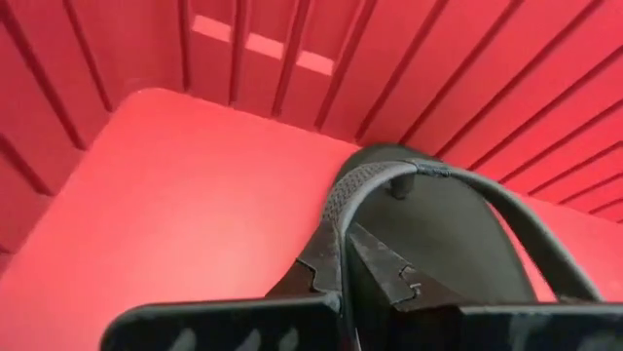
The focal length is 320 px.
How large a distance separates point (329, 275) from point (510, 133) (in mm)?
201

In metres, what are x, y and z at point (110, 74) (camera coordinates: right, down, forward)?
(-0.121, -0.062, 0.186)

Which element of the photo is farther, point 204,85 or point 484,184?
point 204,85

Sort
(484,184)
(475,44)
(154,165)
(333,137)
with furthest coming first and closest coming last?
1. (333,137)
2. (154,165)
3. (475,44)
4. (484,184)

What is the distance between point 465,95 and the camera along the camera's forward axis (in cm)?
18.7

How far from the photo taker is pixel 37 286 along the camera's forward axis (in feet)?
0.477

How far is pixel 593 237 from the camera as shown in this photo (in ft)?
0.864

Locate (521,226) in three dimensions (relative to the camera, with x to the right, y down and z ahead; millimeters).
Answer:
(91, 21, 137)

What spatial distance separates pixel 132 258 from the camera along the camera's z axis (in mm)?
162

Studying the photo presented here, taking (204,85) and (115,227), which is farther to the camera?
(204,85)

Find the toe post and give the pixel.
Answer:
[395, 182]

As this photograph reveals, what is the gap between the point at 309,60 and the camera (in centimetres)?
18.2

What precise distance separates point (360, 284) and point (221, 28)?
0.521 ft

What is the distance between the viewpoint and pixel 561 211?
27.1 cm

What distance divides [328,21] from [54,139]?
153 mm

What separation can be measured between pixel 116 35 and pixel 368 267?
0.190 metres

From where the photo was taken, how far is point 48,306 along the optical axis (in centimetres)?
14.3

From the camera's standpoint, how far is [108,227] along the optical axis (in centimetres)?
16.6
